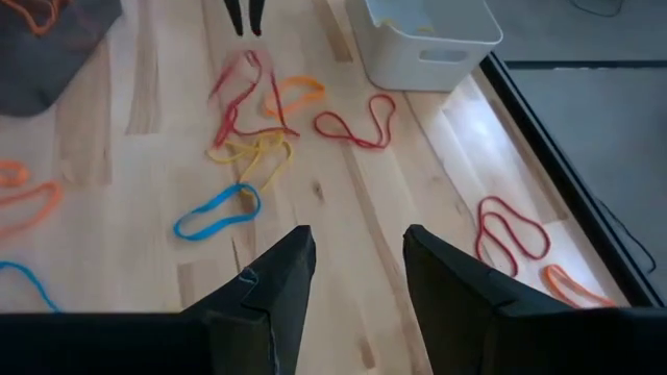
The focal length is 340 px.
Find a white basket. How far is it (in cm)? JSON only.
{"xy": [427, 40], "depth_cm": 33.8}
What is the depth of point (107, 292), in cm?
24.2
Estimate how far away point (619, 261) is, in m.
0.34
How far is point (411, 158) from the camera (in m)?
0.36
